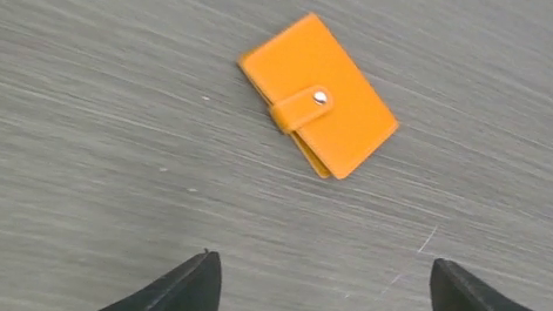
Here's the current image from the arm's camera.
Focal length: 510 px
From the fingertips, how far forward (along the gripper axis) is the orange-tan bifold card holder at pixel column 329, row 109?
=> It's 19.9 centimetres.
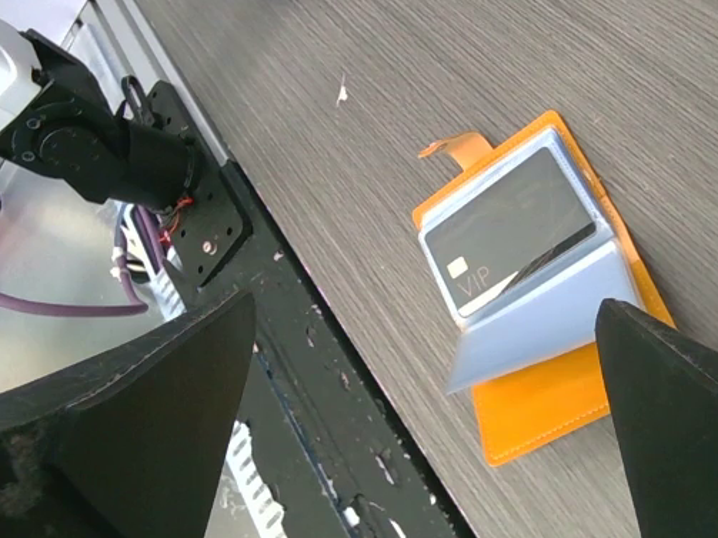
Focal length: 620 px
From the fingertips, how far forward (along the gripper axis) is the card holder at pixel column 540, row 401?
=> It's 3.9 centimetres.
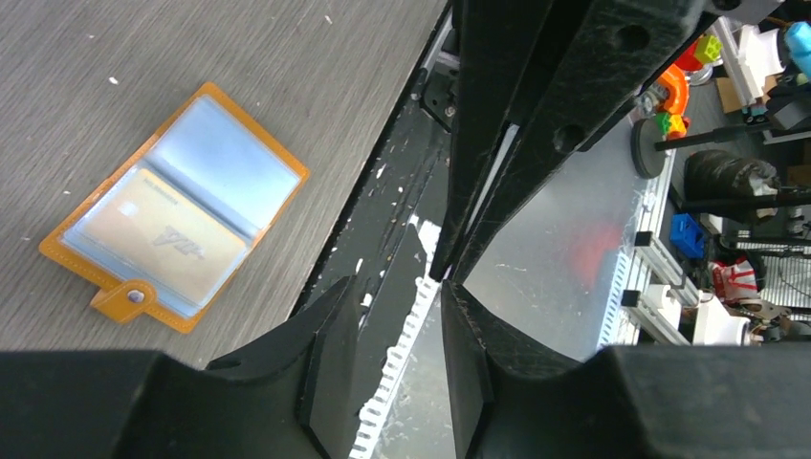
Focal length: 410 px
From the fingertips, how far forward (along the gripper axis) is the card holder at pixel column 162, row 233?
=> It's 9.7 centimetres.
